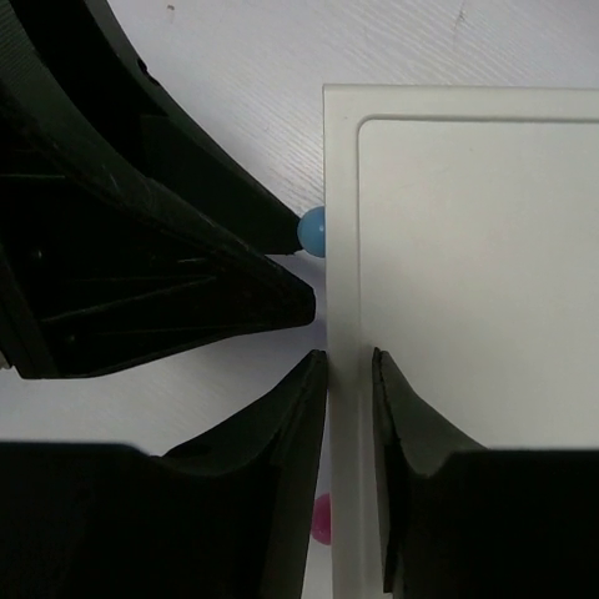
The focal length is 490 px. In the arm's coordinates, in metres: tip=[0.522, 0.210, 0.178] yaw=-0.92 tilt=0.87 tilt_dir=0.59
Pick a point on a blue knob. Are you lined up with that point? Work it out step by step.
Blue knob: pixel (312, 224)
Where the gripper would land if it went straight down: (349, 361)
Offset right in the image ≈ -0.013 m
Offset up in the image ≈ 0.047 m
Image right, in the arm's axes = (cos(yaw), sin(yaw)) = (cos(-0.92), sin(-0.92)) = (0.606, -0.796)
Image up, in the arm's axes = (-sin(yaw), cos(yaw)) = (0.796, 0.606)
Move = offset right · image right + offset up · image up = -0.013 · (0.606, -0.796) + 0.047 · (0.796, 0.606) = (0.030, 0.039) m
Goal = tip + move = (0.522, 0.210) + (0.030, 0.039) = (0.552, 0.249) m
Distance to move = √(0.030² + 0.039²) = 0.049 m
Lined up (within 0.02 m)? 0.049 ≥ 0.02, so no
